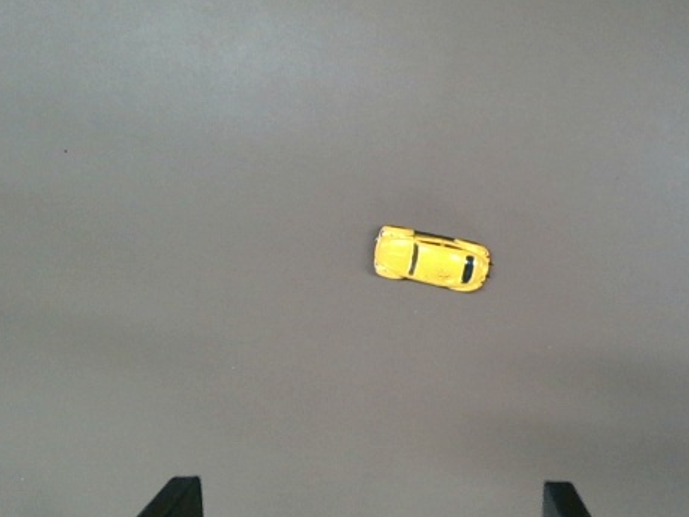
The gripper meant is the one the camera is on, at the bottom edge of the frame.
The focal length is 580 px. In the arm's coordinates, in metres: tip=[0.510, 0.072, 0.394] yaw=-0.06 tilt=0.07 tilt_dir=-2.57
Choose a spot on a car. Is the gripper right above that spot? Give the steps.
Car: at (432, 258)
Spot straight below the gripper: (423, 280)
Offset right in the image ≈ 0.009 m
Offset up in the image ≈ 0.026 m
Image right, in the arm's axes = (cos(yaw), sin(yaw)) = (cos(-0.06), sin(-0.06)) = (0.998, -0.060)
Image up, in the arm's axes = (-sin(yaw), cos(yaw)) = (0.060, 0.998)
Move = offset right × image right + offset up × image up = 0.009 × (0.998, -0.060) + 0.026 × (0.060, 0.998) = (0.011, 0.025) m
Goal = tip + move = (0.510, 0.072) + (0.011, 0.025) = (0.521, 0.097) m
Distance to move = √(0.011² + 0.025²) = 0.027 m
Lined up (within 0.02 m)? 0.027 ≥ 0.02, so no
